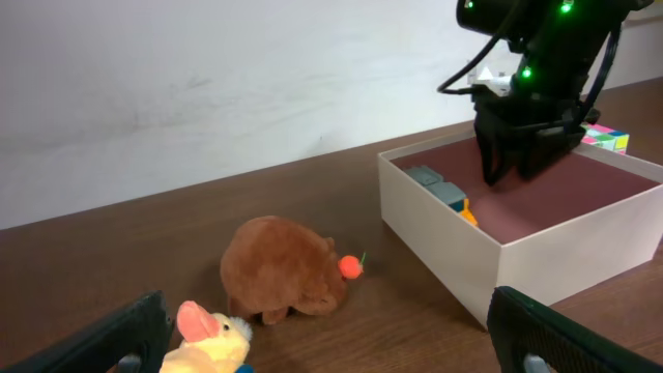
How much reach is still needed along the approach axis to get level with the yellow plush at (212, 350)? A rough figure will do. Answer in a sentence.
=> The approach-axis offset between the TCP and the yellow plush at (212, 350) is 9 centimeters.
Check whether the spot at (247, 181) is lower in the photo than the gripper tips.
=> No.
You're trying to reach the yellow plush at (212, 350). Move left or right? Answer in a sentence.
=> With the gripper as reference, the yellow plush at (212, 350) sits to the left.
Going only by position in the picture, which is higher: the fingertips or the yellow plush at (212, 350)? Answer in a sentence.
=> The fingertips are higher in the picture.
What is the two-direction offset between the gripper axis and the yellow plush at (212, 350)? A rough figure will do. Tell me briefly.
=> Shift 9 centimeters left and 14 centimeters down.
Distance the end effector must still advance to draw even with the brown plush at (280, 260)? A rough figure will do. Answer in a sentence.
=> Moving straight along its axis, the tool tip reaches the level of the brown plush at (280, 260) after 16 centimeters.
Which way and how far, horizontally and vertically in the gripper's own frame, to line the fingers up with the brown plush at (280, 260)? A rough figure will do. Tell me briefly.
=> It's 4 centimeters left and 11 centimeters down.
